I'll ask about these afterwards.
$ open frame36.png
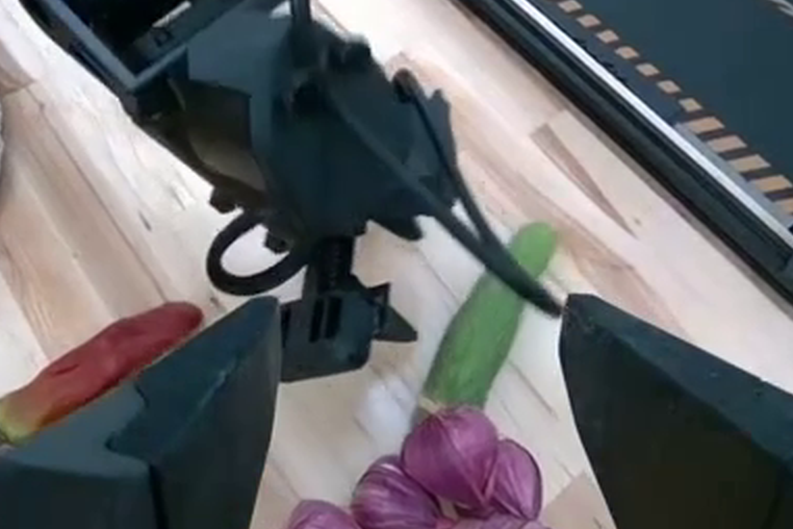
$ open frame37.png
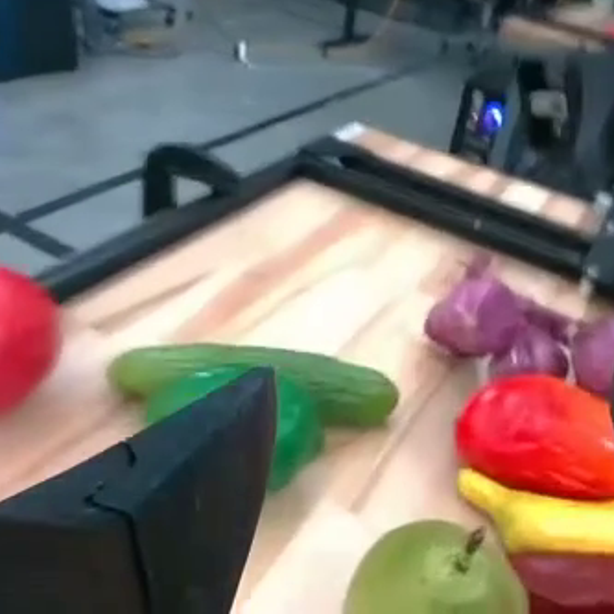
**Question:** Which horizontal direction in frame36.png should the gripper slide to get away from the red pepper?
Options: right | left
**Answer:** right

